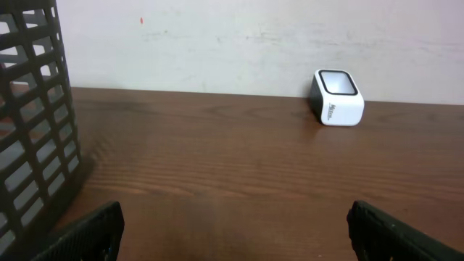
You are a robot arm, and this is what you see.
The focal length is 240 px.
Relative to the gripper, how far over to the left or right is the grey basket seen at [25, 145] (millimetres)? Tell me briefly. Something like 175mm to the left.
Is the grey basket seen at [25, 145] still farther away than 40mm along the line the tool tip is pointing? Yes.
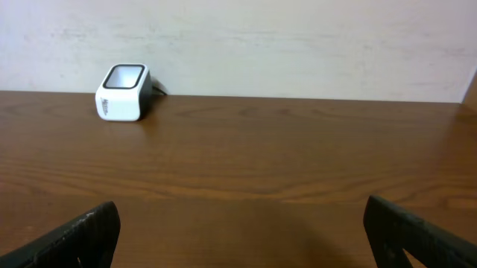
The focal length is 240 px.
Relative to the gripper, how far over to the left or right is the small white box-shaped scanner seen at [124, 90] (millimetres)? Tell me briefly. Something like 220mm to the left.
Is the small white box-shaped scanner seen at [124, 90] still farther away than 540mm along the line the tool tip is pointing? No.
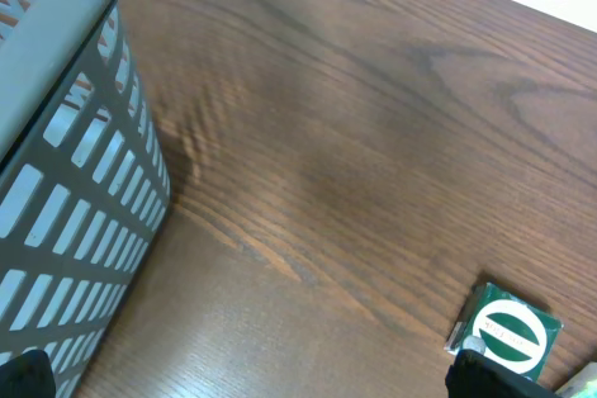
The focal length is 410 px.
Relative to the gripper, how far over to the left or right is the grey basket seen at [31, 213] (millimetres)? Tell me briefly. Something like 79mm to the left.
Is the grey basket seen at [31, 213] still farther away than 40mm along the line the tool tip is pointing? Yes.
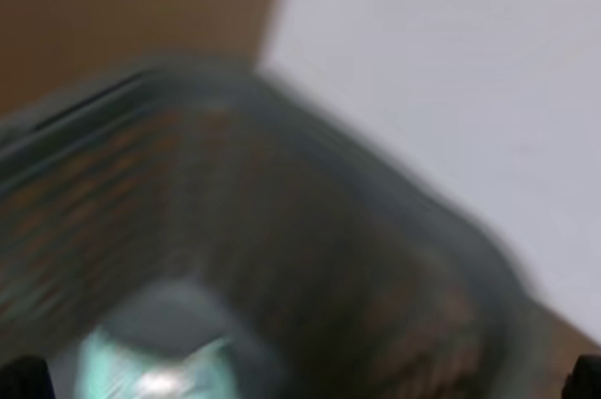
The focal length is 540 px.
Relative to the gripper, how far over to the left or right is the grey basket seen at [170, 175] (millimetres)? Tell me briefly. Something like 104mm to the left.
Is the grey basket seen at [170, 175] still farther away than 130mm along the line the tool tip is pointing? Yes.
